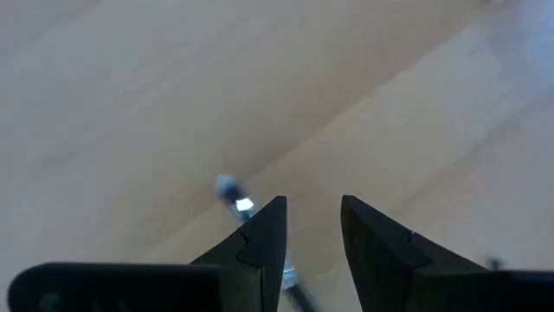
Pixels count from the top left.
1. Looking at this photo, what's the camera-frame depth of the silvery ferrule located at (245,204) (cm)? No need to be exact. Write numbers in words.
Twelve centimetres.
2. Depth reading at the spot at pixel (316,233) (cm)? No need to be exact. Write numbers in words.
Twelve centimetres.
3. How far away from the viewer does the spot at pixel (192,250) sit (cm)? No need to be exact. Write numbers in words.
Eleven centimetres.
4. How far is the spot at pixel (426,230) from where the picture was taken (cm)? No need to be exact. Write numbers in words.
Thirteen centimetres.
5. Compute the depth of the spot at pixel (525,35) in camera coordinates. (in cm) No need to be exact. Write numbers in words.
Thirteen centimetres.
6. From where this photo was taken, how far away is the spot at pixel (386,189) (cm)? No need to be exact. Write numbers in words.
Twelve centimetres.
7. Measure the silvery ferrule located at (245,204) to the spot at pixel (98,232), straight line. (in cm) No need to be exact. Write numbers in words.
Six centimetres.
